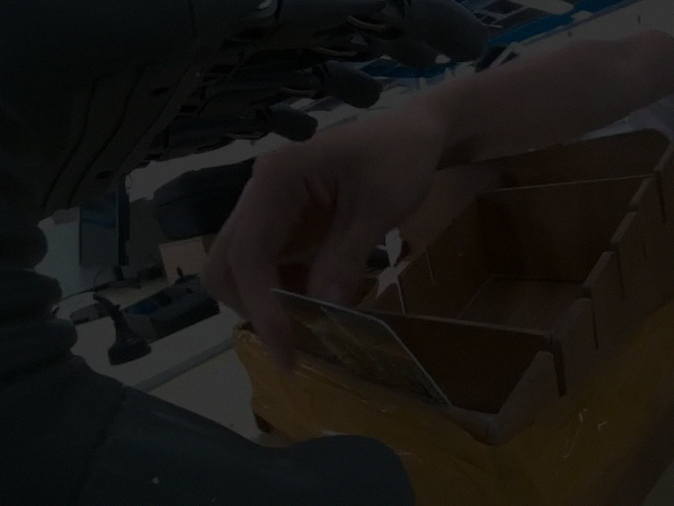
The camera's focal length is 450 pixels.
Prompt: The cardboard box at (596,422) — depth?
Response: 0.132 m

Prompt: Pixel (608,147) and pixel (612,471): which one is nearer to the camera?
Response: pixel (612,471)

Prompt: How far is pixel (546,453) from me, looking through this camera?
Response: 0.118 m

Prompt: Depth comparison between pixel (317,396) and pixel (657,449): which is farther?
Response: pixel (317,396)

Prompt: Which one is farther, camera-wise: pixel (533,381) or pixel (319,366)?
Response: pixel (319,366)

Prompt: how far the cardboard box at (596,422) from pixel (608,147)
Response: 0.122 m

